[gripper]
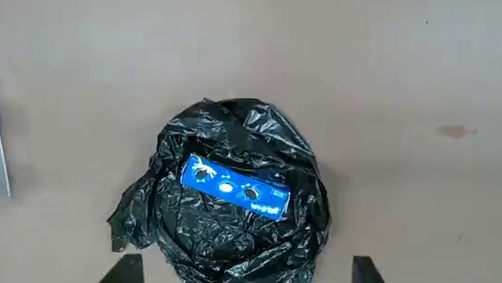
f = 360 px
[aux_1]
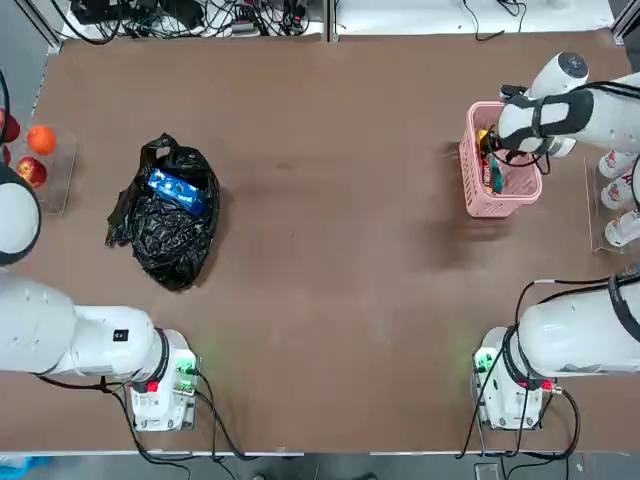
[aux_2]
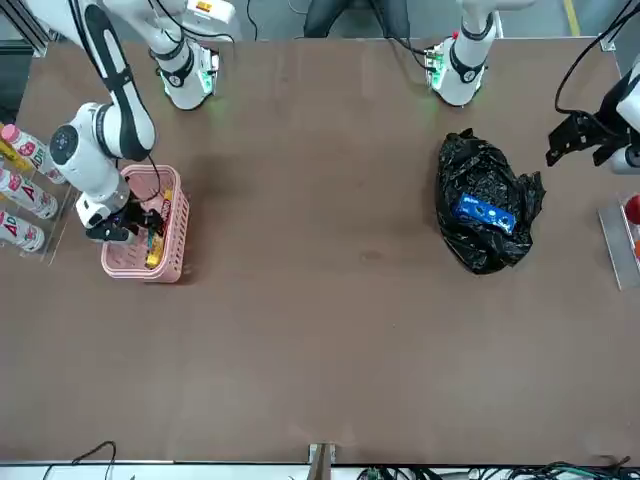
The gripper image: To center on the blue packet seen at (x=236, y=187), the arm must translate left.
